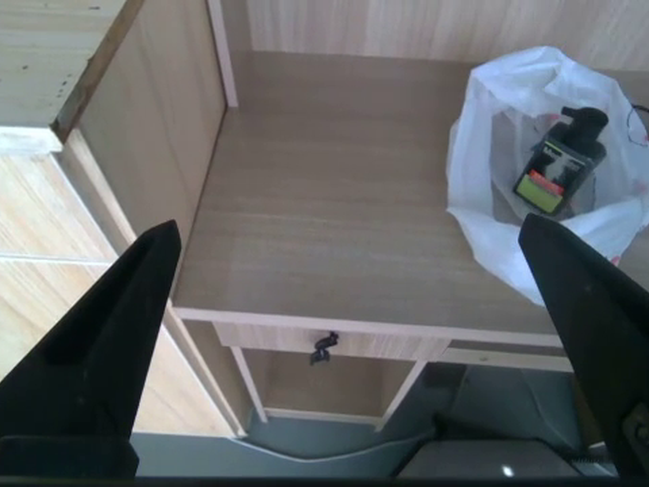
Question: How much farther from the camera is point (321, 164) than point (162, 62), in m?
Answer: about 0.188 metres

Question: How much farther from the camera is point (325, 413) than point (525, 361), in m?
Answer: about 0.393 metres

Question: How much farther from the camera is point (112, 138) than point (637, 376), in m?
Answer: about 0.230 metres

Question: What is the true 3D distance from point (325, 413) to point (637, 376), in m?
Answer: about 0.950 metres

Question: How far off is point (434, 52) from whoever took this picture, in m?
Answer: about 0.705 metres

